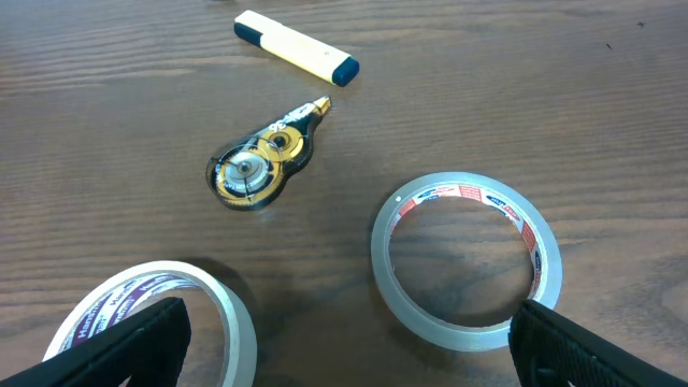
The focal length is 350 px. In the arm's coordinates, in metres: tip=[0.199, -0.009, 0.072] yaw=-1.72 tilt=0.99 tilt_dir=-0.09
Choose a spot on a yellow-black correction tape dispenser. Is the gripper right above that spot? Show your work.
Yellow-black correction tape dispenser: pixel (259, 161)
Where the gripper would land: (357, 353)
Offset right in the image ≈ -0.060 m
Offset up in the image ≈ 0.107 m
Image right, in the arm's axes = (cos(yaw), sin(yaw)) = (cos(-1.72), sin(-1.72)) = (-0.149, -0.989)
Image up, in the arm's axes = (-sin(yaw), cos(yaw)) = (0.989, -0.149)
Move = offset right × image right + offset up × image up = -0.060 × (-0.149, -0.989) + 0.107 × (0.989, -0.149) = (0.115, 0.043) m
Target = tip + move = (0.199, -0.009) + (0.115, 0.043) = (0.314, 0.034) m
Length of the move = √(0.115² + 0.043²) = 0.123 m
Lined up (within 0.02 m)? 0.123 ≥ 0.02, so no
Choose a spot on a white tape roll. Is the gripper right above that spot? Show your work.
White tape roll: pixel (239, 331)
Where the gripper would land: (357, 353)
Offset right in the image ≈ -0.052 m
Offset up in the image ≈ 0.006 m
Image right, in the arm's axes = (cos(yaw), sin(yaw)) = (cos(-1.72), sin(-1.72)) = (-0.149, -0.989)
Image up, in the arm's axes = (-sin(yaw), cos(yaw)) = (0.989, -0.149)
Move = offset right × image right + offset up × image up = -0.052 × (-0.149, -0.989) + 0.006 × (0.989, -0.149) = (0.014, 0.051) m
Target = tip + move = (0.199, -0.009) + (0.014, 0.051) = (0.213, 0.042) m
Length of the move = √(0.014² + 0.051²) = 0.053 m
Lined up (within 0.02 m)? 0.053 ≥ 0.02, so no
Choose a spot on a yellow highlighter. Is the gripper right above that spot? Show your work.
Yellow highlighter: pixel (296, 48)
Where the gripper would land: (357, 353)
Offset right in the image ≈ -0.045 m
Offset up in the image ≈ 0.210 m
Image right, in the arm's axes = (cos(yaw), sin(yaw)) = (cos(-1.72), sin(-1.72)) = (-0.149, -0.989)
Image up, in the arm's axes = (-sin(yaw), cos(yaw)) = (0.989, -0.149)
Move = offset right × image right + offset up × image up = -0.045 × (-0.149, -0.989) + 0.210 × (0.989, -0.149) = (0.214, 0.013) m
Target = tip + move = (0.199, -0.009) + (0.214, 0.013) = (0.413, 0.004) m
Length of the move = √(0.214² + 0.013²) = 0.214 m
Lined up (within 0.02 m)? 0.214 ≥ 0.02, so no
